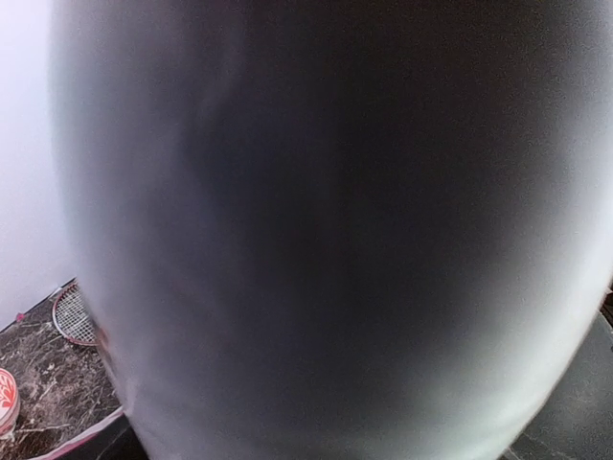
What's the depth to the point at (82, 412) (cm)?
The point at (82, 412) sits about 32.8 centimetres away.

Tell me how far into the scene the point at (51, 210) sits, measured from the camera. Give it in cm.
56.7 centimetres from the camera.

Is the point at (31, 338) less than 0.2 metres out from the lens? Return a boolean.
false

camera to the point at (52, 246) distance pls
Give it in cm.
Depth: 57.7 centimetres.

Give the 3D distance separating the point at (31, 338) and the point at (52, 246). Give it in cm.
Just about 22.7 centimetres.

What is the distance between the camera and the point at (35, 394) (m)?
0.329 metres, roughly.

